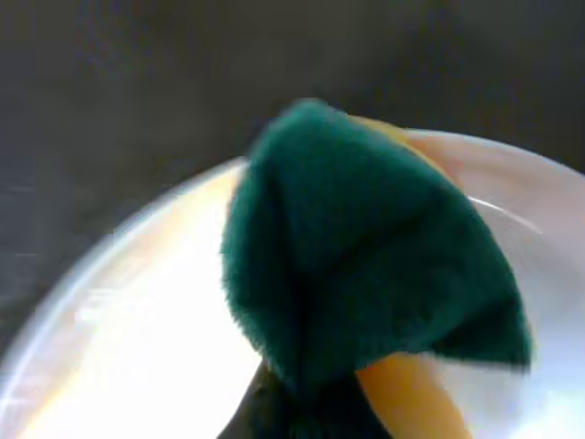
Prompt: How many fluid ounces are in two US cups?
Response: 16 fluid ounces

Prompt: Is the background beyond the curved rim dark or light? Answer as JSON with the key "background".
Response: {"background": "dark"}

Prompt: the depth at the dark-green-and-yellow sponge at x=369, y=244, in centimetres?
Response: Approx. 9.9 centimeters

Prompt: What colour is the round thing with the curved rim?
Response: It is white.

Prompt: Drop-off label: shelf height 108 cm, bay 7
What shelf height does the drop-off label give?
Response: The label gives a shelf height of 108 cm.

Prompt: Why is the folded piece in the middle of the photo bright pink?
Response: The folded piece isn't pink; it is dark green.

